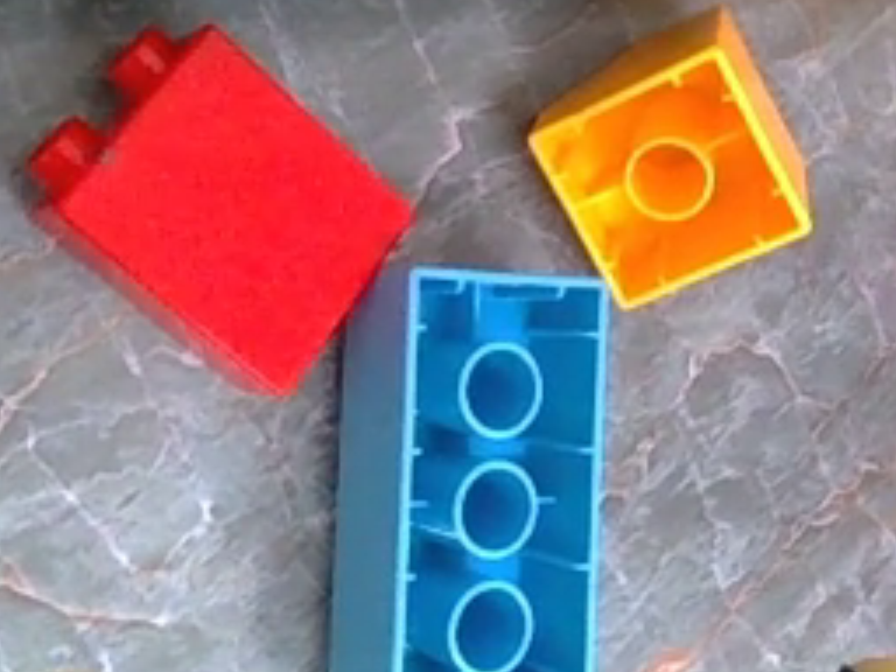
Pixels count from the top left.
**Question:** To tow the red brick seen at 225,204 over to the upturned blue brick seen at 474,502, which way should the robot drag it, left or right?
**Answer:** right

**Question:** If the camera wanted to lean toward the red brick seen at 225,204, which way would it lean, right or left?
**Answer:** left

